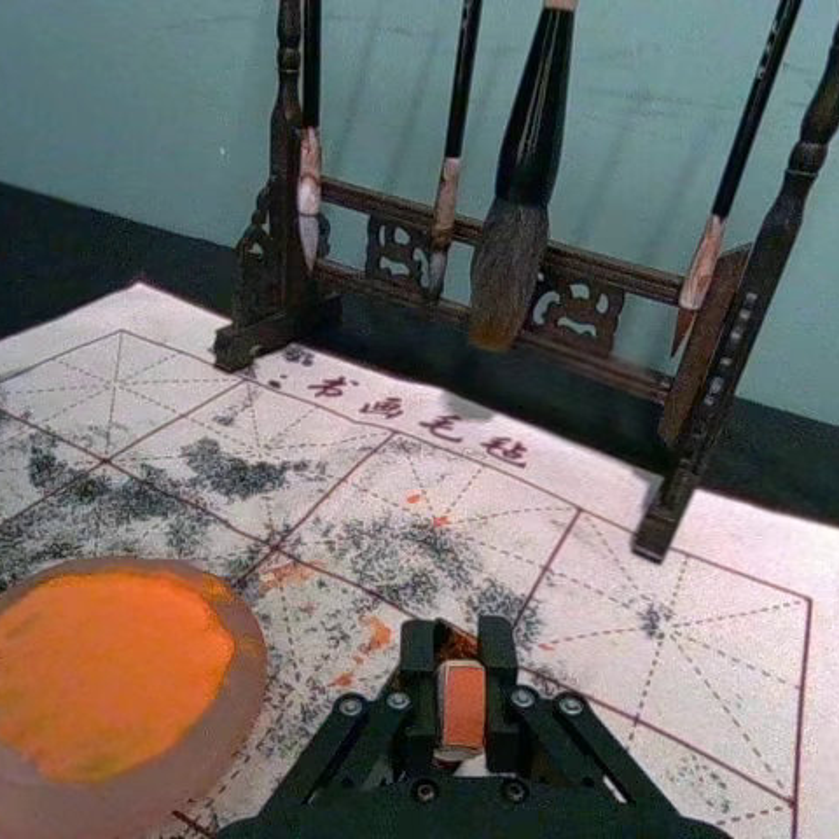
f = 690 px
The width across the small orange-ended block works out to 0.011 metres.
Tip to tip, the small orange-ended block measures about 0.021 metres.
